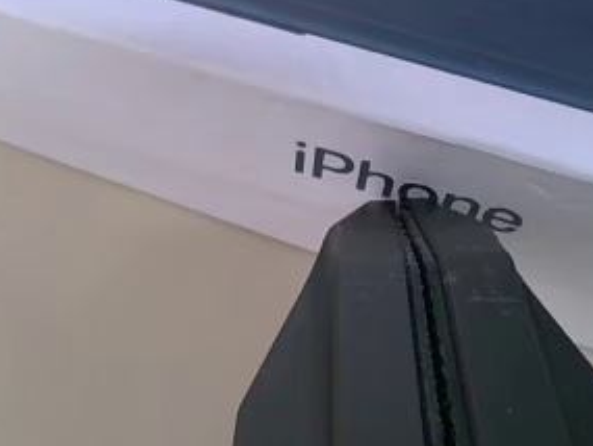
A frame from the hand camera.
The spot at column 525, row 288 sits 73 millimeters from the camera.
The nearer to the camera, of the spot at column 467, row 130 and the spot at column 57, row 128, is the spot at column 467, row 130.
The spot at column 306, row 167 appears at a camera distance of 97 millimeters.
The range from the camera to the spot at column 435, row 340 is 69 millimeters.
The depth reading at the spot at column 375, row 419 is 62 millimeters.
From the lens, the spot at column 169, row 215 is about 127 millimeters away.
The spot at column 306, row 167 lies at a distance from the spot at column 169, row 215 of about 36 millimeters.
